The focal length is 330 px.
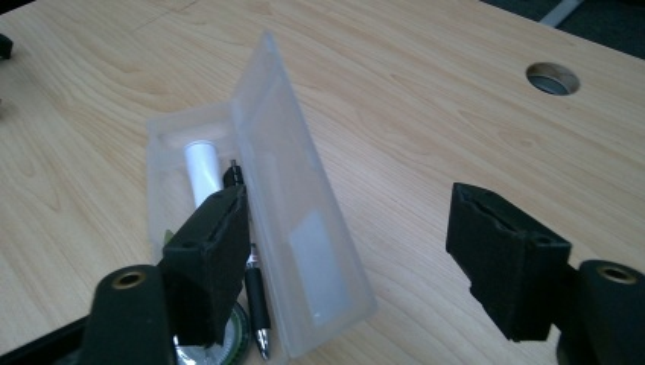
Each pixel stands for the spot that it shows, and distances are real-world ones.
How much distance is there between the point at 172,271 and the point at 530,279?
0.07 metres

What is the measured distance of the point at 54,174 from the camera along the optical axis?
27.0cm

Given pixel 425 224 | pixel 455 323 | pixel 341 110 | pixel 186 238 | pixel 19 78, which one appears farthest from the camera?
pixel 19 78

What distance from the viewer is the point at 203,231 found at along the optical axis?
7.3cm

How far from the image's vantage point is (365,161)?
27.2 centimetres

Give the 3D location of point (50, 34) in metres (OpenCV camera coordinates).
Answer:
(-0.310, -0.170, 0.376)

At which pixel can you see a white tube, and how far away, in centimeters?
(204, 168), 25.6 centimeters

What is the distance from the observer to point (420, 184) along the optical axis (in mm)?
259

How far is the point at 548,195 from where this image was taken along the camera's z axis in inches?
9.93

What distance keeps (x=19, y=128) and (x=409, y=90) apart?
362 millimetres

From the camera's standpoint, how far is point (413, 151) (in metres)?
0.28

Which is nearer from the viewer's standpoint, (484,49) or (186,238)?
(186,238)

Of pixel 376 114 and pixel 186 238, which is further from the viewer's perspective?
pixel 376 114

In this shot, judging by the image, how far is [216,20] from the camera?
15.18 inches

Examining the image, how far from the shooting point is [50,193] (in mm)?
259

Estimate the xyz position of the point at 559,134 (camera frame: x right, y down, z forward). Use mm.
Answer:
(206, -41, 285)

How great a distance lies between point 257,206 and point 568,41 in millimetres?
375

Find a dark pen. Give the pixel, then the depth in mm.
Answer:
[254,286], 215 mm

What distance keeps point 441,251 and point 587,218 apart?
0.12 m
